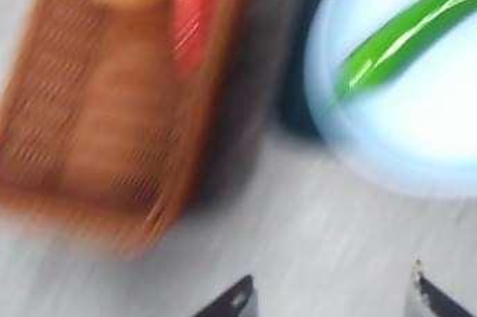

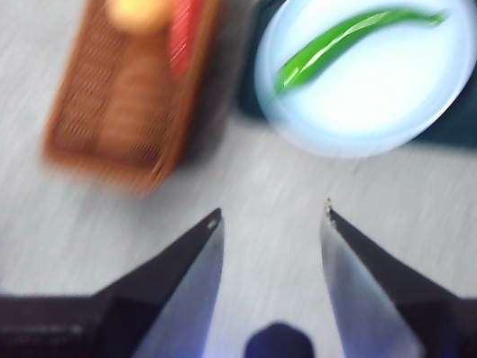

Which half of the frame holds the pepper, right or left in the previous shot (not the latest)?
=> Right
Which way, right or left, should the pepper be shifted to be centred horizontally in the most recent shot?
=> Left
